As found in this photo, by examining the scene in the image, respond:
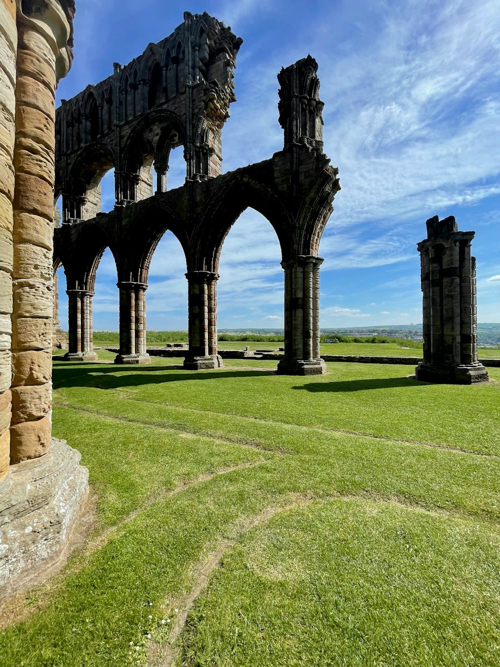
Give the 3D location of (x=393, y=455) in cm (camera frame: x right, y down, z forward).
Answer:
(184, 156, 372)

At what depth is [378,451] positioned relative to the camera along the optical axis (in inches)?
151

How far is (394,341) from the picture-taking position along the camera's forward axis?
2761 cm

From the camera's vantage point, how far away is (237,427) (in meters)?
4.80

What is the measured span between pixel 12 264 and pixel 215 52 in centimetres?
1878

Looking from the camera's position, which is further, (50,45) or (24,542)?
(50,45)

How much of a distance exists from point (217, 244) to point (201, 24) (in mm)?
11414

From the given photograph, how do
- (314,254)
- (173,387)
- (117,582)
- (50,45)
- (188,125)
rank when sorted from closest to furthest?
1. (117,582)
2. (50,45)
3. (173,387)
4. (314,254)
5. (188,125)

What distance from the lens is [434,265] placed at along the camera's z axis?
9.73m

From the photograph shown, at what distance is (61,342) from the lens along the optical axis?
25.5m

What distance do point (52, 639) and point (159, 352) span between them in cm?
1842

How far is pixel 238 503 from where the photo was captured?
2.74 metres

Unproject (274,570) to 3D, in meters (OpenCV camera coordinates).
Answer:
(0.17, 1.61, 1.98)

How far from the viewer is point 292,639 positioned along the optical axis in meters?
1.52

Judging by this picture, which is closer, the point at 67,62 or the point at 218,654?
the point at 218,654

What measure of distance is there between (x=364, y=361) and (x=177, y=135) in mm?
15910

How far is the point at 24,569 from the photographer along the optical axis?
6.44 feet

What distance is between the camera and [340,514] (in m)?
2.55

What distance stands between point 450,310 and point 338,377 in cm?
419

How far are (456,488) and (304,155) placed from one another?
1191 centimetres

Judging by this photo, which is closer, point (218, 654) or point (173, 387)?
point (218, 654)

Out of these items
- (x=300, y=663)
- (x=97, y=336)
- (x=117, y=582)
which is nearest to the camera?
(x=300, y=663)

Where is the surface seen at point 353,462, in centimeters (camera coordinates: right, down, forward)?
(126, 157, 354)
